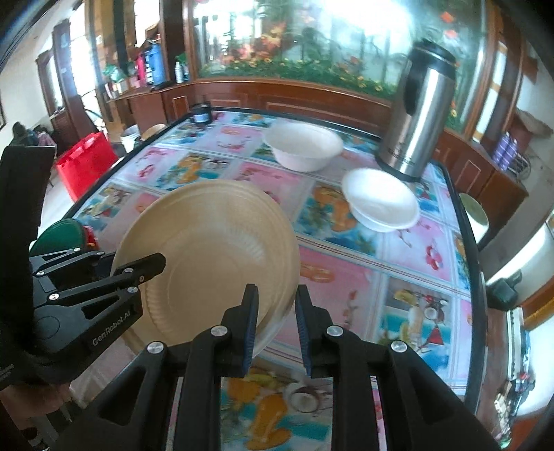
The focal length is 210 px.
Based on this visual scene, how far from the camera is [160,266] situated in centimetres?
15.2

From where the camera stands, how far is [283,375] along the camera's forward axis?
0.183 meters

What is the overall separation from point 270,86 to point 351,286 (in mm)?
1220

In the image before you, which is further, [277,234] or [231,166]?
[231,166]

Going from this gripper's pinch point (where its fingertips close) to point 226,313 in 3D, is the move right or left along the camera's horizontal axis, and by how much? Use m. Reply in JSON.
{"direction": "left", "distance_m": 0.023}

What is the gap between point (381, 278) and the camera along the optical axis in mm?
253

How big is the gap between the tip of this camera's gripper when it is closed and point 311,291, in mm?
125

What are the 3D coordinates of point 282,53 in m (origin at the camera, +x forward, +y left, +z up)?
(0.916, -0.043, 1.055)

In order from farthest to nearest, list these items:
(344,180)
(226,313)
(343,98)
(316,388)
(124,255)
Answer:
(343,98), (344,180), (316,388), (124,255), (226,313)

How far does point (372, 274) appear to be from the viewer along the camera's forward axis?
0.257m

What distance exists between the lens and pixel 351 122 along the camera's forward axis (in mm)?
1043

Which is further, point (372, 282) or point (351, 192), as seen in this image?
point (351, 192)

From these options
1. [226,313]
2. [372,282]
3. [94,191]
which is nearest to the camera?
[226,313]

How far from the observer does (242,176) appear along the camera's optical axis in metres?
0.373

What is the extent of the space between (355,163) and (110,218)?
0.502 m

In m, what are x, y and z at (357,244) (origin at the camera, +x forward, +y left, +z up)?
(0.286, -0.117, -0.014)

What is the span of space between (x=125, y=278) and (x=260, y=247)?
0.103 m

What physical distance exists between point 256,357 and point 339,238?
0.190m

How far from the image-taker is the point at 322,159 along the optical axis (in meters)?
0.337

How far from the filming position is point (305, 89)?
982mm

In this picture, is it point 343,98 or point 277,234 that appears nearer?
point 277,234

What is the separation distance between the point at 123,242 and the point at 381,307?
28.0 cm

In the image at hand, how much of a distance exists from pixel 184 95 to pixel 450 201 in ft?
5.212

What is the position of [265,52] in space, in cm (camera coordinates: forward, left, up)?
(90.7, 5.4, 106.0)

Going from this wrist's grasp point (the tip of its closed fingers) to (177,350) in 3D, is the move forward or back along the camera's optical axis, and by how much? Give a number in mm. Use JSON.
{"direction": "back", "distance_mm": 62}

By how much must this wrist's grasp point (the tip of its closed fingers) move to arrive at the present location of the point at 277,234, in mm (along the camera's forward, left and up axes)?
(12, 0, 37)

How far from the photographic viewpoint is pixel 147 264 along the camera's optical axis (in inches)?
5.48
